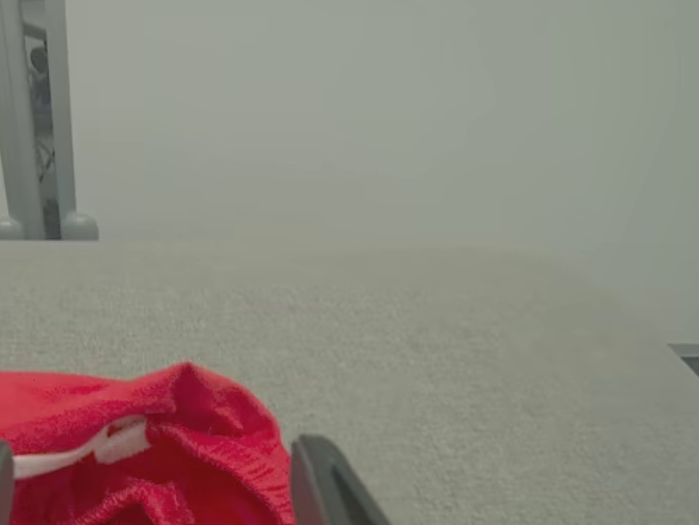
Give me the range from the camera to pixel <406, 479>. Give it in centimetres. Leave out the unit.
=> 27.8
Estimate how far from the lens pixel <38, 94> is. Give it in centimetres. Leave out the unit.
=> 64.2
How far is pixel <498, 122> from where the picture was taken (centimetres)? Leave out the unit.
=> 77.5
how about pixel <531, 419>, is it farther than 23 centimeters from the camera
(yes/no)
=> yes
